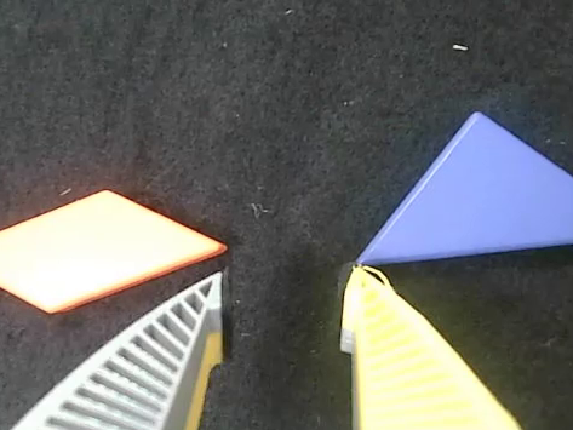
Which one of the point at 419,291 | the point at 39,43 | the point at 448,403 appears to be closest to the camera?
the point at 448,403

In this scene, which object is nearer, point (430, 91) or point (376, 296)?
point (376, 296)

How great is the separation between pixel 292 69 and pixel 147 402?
0.320 ft

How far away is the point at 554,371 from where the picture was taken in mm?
139

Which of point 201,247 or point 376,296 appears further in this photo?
point 201,247

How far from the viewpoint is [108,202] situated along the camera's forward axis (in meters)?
0.153

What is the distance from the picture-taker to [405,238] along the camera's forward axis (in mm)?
136

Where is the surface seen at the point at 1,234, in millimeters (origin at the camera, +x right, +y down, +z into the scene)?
(-83, 6, 158)

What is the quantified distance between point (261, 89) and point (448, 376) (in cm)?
9.1

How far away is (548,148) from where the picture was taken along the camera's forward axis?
0.473ft

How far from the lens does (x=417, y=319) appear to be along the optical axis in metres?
0.114

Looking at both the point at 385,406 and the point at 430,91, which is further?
the point at 430,91

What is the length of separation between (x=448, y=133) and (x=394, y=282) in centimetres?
4.1

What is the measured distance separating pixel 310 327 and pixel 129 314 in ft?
0.170

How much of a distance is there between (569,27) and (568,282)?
0.066 meters

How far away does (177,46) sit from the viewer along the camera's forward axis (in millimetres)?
158

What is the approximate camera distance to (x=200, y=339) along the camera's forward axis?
4.49 inches

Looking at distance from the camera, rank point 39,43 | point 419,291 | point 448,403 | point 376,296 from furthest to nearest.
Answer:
point 39,43 → point 419,291 → point 376,296 → point 448,403

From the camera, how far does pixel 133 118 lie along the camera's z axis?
15.8 centimetres

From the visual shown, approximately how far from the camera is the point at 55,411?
88 millimetres

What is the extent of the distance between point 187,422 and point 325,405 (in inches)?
2.07

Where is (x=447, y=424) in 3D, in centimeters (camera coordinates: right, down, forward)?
(2.5, 3.3, 8.9)

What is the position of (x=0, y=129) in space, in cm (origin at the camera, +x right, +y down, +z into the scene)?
(-8.7, -2.6, 16.3)
